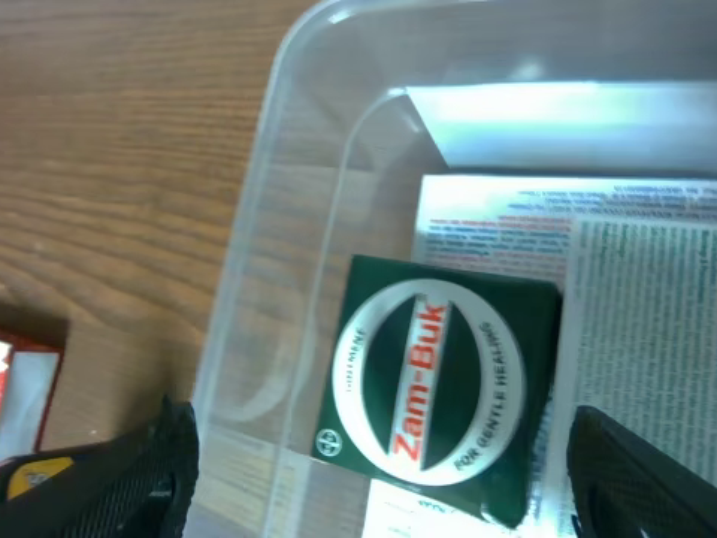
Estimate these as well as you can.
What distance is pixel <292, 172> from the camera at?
127 millimetres.

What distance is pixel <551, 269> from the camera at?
141 millimetres.

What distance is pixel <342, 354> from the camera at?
143 millimetres.

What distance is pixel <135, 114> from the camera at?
291 millimetres.

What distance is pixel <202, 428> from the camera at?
111 millimetres.

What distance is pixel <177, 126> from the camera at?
275 millimetres.

